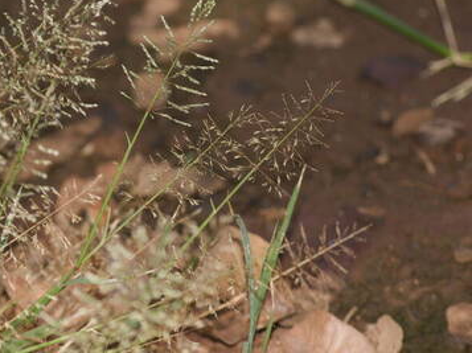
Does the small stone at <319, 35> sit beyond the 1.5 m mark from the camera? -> No.
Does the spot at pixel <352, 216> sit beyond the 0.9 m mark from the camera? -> No.
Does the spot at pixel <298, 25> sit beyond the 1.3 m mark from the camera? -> No.
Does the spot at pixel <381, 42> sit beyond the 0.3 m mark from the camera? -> Yes.
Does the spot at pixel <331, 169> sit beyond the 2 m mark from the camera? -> No.
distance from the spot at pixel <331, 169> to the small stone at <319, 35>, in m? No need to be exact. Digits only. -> 0.11
